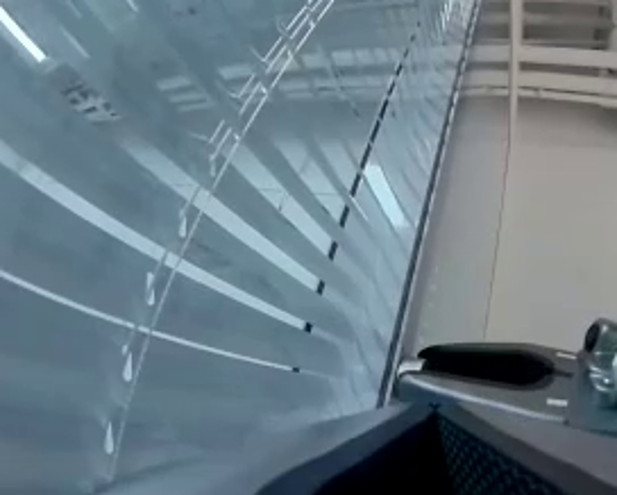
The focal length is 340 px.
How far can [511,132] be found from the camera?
1468mm

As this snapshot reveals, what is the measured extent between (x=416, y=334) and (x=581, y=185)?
1.684 metres

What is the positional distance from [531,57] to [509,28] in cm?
50.3

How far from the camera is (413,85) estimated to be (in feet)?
0.809

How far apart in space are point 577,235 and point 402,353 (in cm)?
151.0

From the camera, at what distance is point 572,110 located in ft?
4.885

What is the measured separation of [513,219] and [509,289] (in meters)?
0.352

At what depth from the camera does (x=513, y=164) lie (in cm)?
148.2

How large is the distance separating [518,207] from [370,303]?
4.903 feet

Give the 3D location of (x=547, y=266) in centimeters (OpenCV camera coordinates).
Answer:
(100.7, 10.1, 122.4)

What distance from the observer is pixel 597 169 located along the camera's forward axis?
1296mm

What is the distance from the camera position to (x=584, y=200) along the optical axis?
1.264m

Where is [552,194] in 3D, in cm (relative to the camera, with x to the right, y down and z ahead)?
(115.1, -25.1, 134.3)

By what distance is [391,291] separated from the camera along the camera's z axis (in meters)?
0.230

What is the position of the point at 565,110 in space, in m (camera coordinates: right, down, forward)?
(1.452, -0.813, 1.508)

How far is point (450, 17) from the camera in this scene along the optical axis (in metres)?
0.292

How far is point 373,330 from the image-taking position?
0.734 ft

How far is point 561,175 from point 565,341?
846 mm
